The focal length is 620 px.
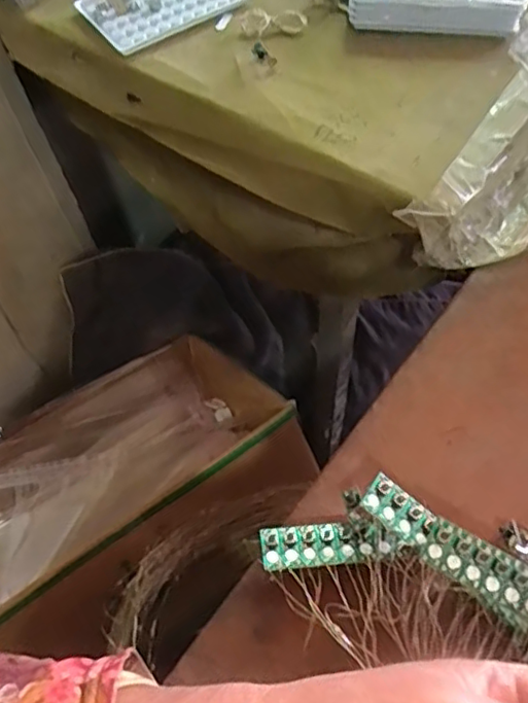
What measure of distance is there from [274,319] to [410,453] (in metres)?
0.504

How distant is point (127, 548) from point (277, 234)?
319 millimetres

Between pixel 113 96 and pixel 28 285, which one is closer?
pixel 113 96

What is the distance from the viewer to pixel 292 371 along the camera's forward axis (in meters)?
0.846

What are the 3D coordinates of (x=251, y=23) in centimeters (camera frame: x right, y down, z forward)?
(-1.0, -26.5, 49.5)

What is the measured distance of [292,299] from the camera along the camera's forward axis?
0.833m

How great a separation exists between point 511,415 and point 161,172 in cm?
40.4

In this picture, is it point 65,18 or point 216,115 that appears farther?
point 65,18

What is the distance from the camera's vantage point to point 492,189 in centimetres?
44.1

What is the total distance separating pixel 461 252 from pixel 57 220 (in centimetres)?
51.6

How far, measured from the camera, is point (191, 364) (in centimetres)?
84.8

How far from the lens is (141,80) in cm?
50.2

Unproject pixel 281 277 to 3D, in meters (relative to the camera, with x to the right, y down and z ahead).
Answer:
(0.016, -0.071, 0.588)

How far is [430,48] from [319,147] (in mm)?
146

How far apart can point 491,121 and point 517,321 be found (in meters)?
0.144

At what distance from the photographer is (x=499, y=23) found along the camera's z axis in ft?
1.553

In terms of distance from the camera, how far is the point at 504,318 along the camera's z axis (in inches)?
15.75

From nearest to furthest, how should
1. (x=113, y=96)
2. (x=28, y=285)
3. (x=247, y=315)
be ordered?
(x=113, y=96) < (x=28, y=285) < (x=247, y=315)

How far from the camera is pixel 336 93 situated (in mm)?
464

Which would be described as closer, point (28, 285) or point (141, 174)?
point (141, 174)

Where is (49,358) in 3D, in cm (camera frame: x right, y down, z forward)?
(-29.8, 1.0, 85.6)

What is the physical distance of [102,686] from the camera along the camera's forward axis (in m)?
0.248

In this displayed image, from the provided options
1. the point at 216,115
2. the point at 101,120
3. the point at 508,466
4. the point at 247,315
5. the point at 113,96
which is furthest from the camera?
the point at 247,315
